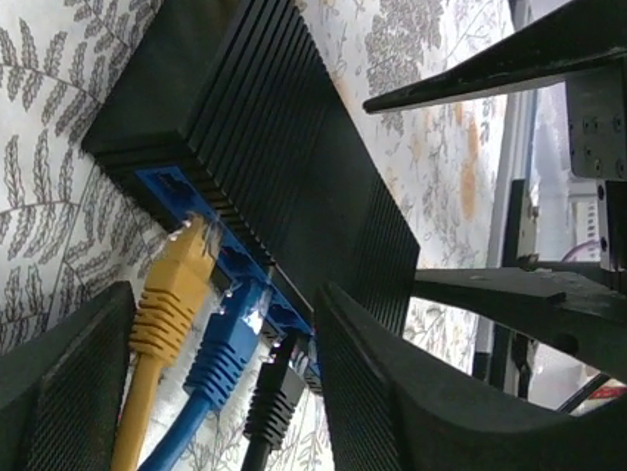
The surface at (216, 400) sits sixteen centimetres from the camera.
The depth at the surface at (263, 64) is sixteen centimetres.
Between the surface at (375, 239) and the surface at (196, 46), the more distant from the lens is the surface at (375, 239).
Between the surface at (363, 93) and the surface at (93, 182), the one that comes first in depth is the surface at (93, 182).
The surface at (115, 216) has a depth from the camera of fifteen centimetres.
The surface at (93, 182) and the surface at (363, 93) sit about seventeen centimetres from each other.
